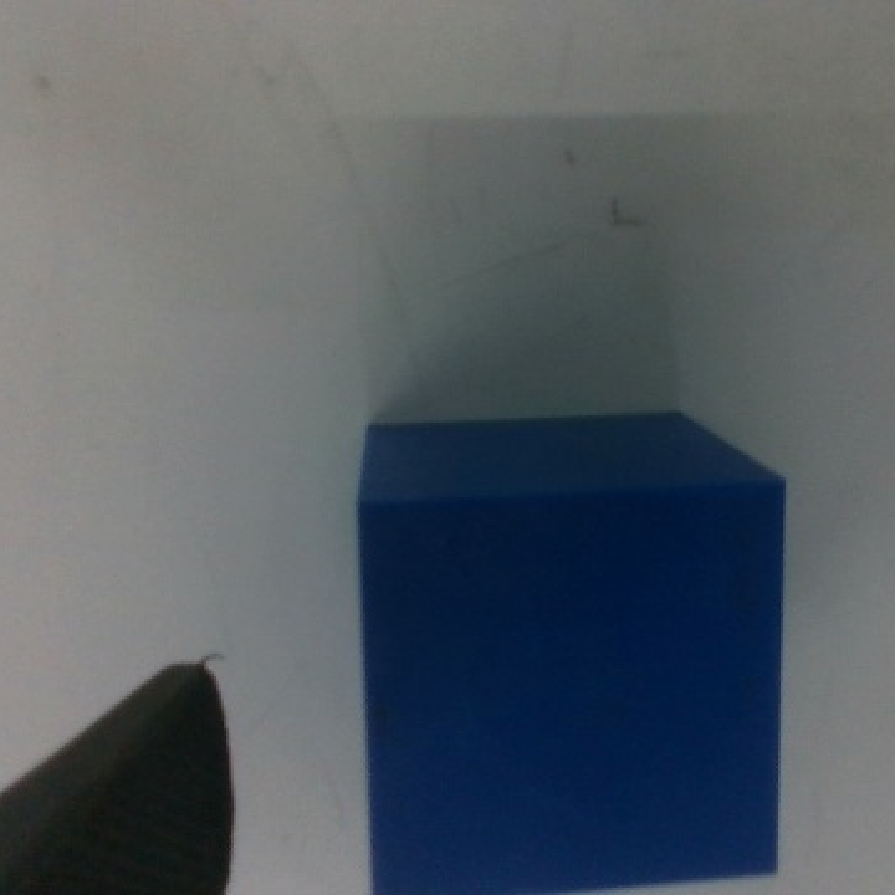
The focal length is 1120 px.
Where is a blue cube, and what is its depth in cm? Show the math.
Position in the image: (575, 535)
Endpoints: (367, 662), (779, 646)
Apparent size = sqrt((779 - 367)**2 + (662 - 646)**2) = 412 px
Physical size ~ 5.0 cm
Distance from the camera = focal length * physical size / apparent size = 1120 * 5.0 / 412 = 13.6 cm
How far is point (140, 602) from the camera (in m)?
0.172
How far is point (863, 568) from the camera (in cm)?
18.7
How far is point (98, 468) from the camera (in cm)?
16.7
